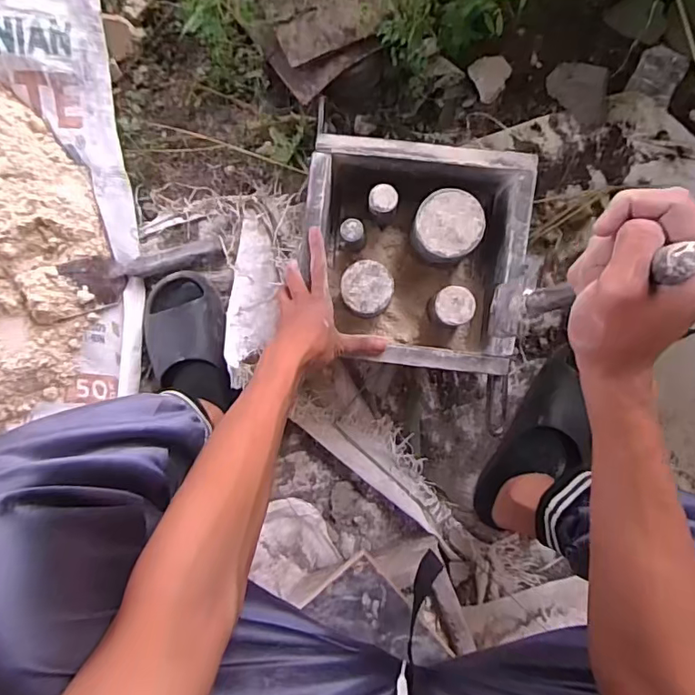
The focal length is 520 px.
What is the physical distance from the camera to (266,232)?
677 mm

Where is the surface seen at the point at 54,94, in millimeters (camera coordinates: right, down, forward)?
(-395, -341, 693)

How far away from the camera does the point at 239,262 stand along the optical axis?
2.202 feet

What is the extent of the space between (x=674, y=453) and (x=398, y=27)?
0.647 metres

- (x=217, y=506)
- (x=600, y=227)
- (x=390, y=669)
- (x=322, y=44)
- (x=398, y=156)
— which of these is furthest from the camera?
(x=322, y=44)

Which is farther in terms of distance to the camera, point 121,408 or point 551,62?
point 551,62

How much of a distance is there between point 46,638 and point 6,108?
2.345 ft

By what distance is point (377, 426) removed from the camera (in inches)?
27.35

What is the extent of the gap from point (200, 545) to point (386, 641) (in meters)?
0.347

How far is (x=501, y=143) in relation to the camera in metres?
0.673

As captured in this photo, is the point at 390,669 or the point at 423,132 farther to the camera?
the point at 423,132

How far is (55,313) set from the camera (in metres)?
0.694

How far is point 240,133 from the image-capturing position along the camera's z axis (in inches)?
27.36

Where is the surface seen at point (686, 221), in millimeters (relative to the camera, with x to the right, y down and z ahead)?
(170, -63, 259)

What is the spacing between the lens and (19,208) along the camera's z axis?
68.0 cm

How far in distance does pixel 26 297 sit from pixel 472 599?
722 mm

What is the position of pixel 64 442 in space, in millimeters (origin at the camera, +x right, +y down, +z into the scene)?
(-189, 63, 343)

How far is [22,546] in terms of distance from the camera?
9.98 inches

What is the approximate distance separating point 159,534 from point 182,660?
7.1 cm

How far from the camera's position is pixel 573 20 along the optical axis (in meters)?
0.638

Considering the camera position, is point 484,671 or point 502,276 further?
point 502,276

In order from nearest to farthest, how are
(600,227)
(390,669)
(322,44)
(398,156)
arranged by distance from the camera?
1. (600,227)
2. (390,669)
3. (398,156)
4. (322,44)

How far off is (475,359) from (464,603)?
36.4cm
